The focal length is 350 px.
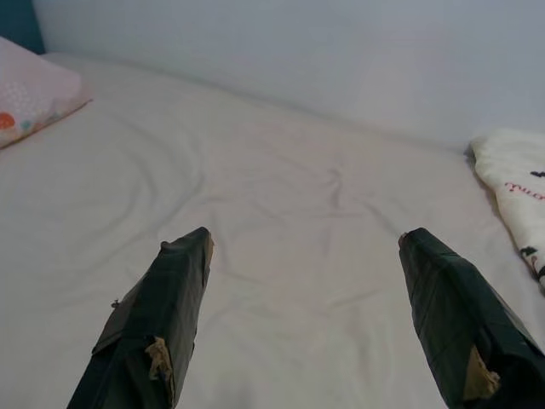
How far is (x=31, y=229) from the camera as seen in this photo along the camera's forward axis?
19.31 inches

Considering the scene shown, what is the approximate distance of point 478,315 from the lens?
66 mm

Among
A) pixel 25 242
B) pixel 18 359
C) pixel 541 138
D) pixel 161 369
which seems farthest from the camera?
pixel 541 138

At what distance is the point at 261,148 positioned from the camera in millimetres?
767

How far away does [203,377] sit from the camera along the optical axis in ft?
1.208

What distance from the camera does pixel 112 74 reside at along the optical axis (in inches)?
36.90

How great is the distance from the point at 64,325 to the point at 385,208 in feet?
1.749

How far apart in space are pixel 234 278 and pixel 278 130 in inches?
18.18

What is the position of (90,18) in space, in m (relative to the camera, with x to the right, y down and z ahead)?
(-0.496, -0.498, 0.932)

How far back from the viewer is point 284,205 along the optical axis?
1.998ft

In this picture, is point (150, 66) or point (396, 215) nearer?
point (396, 215)

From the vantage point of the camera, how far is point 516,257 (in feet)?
1.930

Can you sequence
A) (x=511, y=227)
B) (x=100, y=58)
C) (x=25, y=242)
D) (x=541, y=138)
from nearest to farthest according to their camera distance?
(x=25, y=242) → (x=511, y=227) → (x=541, y=138) → (x=100, y=58)

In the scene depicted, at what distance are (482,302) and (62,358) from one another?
421 millimetres

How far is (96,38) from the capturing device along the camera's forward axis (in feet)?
3.160

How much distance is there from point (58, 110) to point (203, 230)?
774mm

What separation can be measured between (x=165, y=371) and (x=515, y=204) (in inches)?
30.16

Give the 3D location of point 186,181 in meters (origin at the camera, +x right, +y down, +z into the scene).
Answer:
(-0.155, -0.037, 0.623)

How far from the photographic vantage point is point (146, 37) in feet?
3.037

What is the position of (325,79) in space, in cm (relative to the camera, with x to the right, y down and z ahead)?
(13.5, -31.1, 87.9)

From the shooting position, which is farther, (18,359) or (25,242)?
(25,242)

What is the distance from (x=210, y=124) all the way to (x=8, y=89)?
388 mm

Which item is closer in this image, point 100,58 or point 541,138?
point 541,138
